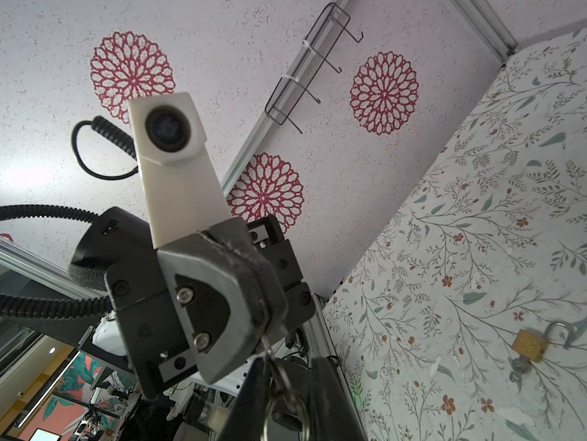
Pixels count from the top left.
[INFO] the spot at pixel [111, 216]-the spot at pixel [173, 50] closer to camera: spot at pixel [111, 216]
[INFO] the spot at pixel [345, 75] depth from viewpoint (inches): 24.3
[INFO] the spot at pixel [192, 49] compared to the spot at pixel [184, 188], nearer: spot at pixel [184, 188]
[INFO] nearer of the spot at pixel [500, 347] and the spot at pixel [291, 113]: spot at pixel [500, 347]
